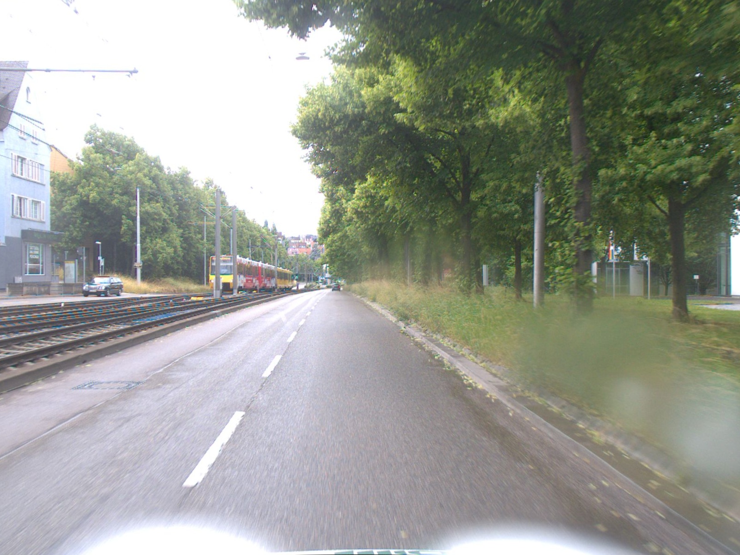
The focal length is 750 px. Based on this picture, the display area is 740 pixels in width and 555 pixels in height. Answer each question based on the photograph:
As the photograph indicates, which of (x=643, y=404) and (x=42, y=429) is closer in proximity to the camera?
(x=643, y=404)

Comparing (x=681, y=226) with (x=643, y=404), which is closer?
(x=643, y=404)

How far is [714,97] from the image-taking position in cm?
2061

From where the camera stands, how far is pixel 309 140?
65.7 feet

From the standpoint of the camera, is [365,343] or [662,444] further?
[365,343]

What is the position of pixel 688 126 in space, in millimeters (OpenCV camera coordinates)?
(8197, -3705, 19380)

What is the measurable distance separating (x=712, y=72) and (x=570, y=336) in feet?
12.6

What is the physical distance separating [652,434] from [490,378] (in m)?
4.60

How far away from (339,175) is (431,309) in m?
6.62

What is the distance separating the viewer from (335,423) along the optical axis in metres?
7.93

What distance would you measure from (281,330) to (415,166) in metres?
5.72

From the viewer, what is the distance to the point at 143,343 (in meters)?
15.9

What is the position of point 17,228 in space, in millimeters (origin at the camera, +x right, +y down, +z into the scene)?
(-27403, -3652, 57451)

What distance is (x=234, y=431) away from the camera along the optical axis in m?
7.35

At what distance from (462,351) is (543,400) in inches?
223

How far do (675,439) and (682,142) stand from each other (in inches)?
730

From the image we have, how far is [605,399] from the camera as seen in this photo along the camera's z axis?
24.1ft

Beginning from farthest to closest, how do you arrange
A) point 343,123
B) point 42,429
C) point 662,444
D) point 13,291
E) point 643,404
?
point 13,291, point 343,123, point 42,429, point 643,404, point 662,444

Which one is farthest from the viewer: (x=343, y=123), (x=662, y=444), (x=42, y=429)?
(x=343, y=123)

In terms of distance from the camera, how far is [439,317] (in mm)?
18101

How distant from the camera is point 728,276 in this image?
60.7m

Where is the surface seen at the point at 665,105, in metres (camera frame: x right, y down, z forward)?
(7.73, -4.29, 19.69)

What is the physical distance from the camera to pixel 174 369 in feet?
39.1
